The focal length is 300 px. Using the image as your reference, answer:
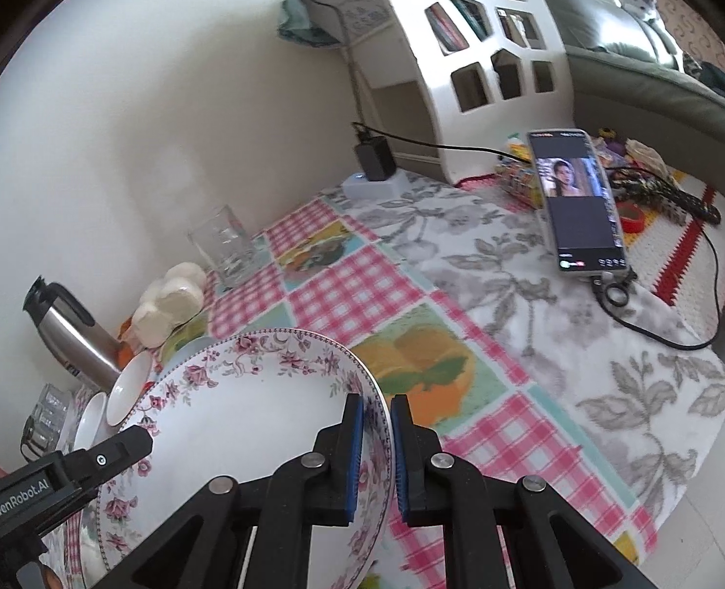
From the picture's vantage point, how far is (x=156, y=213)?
520 mm

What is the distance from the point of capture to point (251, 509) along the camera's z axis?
5.8cm

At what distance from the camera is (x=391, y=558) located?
12.6 centimetres

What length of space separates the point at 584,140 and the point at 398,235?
258mm

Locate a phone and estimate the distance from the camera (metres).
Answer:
[581,199], 0.216 metres

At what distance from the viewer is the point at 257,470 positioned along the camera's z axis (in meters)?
0.136

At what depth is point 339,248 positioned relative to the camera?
1.291ft

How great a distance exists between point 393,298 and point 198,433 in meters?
0.210

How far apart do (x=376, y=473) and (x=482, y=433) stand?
4.08 inches

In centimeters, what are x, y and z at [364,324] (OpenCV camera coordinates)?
(0.2, 2.9, 28.1)

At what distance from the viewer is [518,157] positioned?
329 mm

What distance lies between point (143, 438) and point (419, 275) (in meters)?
0.276

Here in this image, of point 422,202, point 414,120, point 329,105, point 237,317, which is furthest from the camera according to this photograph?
point 414,120

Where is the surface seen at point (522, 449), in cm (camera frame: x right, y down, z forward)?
(9.9, 9.4, 14.8)

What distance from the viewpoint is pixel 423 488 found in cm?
6.4

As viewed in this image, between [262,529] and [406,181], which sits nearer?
[262,529]

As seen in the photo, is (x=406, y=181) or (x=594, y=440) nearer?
(x=594, y=440)

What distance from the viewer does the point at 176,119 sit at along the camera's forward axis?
1.467 feet
